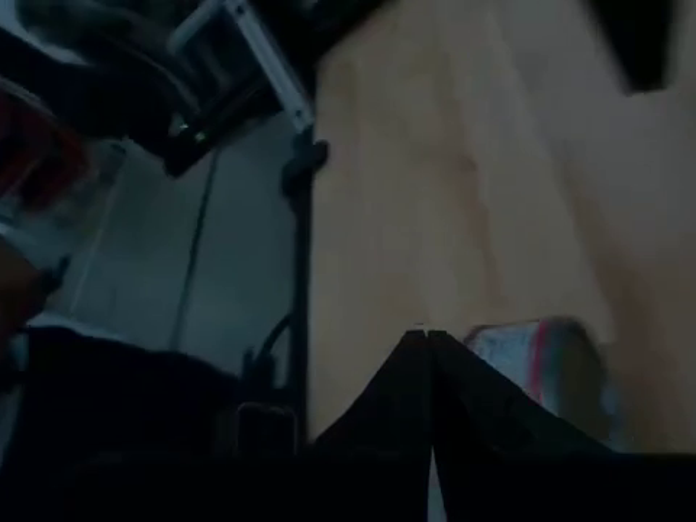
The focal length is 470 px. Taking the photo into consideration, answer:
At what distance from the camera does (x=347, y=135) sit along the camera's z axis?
421 millimetres

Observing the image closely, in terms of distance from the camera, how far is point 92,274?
2.743 meters

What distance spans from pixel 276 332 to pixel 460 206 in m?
0.158

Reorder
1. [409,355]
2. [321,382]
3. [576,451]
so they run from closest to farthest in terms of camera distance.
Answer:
[576,451]
[409,355]
[321,382]

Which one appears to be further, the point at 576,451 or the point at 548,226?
the point at 548,226

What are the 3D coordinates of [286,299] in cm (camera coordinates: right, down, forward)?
(-4.8, 3.0, 37.6)

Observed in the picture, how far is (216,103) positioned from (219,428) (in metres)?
0.470

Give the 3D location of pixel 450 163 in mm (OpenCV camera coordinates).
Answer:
(69, -66, 315)

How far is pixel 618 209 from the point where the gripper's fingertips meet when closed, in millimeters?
164

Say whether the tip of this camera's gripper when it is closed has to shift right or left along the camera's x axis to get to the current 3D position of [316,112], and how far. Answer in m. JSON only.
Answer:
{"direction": "left", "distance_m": 0.049}

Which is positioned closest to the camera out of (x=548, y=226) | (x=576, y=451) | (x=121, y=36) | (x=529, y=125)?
(x=576, y=451)

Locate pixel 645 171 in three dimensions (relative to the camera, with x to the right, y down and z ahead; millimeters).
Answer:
(144, -43, 217)

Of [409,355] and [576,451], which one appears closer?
[576,451]

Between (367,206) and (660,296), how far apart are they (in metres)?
0.212

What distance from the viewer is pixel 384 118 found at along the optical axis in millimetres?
392

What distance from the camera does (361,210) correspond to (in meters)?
0.359

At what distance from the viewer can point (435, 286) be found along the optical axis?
0.914 ft

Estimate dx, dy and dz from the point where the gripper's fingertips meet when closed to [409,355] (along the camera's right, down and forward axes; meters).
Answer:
(-0.007, -0.002, -0.023)

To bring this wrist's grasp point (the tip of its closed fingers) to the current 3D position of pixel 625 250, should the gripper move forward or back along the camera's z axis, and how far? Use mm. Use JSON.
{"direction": "forward", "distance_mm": 101}

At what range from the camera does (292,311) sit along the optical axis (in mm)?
365

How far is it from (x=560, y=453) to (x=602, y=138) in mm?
236

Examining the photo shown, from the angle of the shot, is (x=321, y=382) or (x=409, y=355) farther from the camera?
(x=321, y=382)

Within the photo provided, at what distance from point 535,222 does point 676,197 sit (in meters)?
0.067

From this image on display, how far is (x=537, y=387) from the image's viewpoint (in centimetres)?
14.4

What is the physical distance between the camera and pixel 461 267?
0.271 m

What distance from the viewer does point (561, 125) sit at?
26.4 centimetres

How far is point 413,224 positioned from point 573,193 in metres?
0.105
